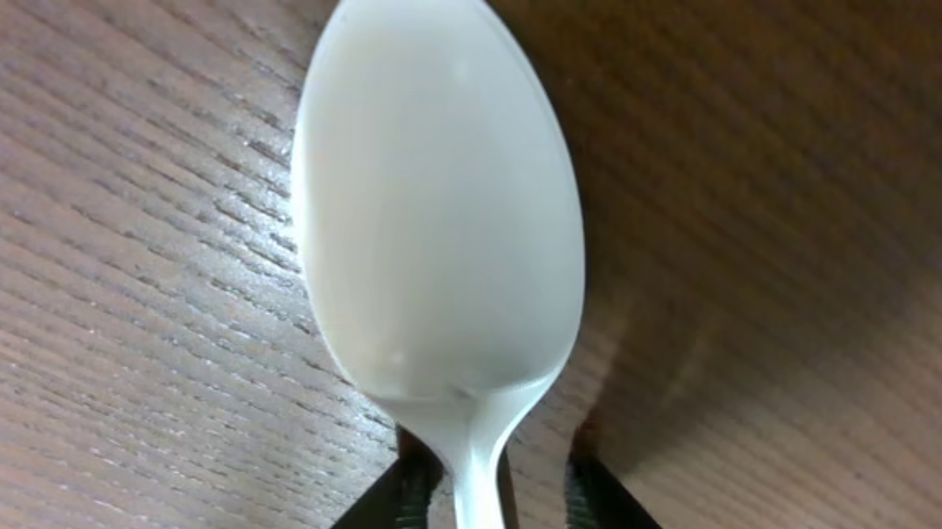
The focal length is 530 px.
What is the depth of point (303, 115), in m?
0.062
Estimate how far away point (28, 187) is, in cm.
6.8
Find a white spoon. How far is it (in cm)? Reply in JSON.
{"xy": [438, 212], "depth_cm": 6.7}
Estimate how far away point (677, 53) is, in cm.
6.0
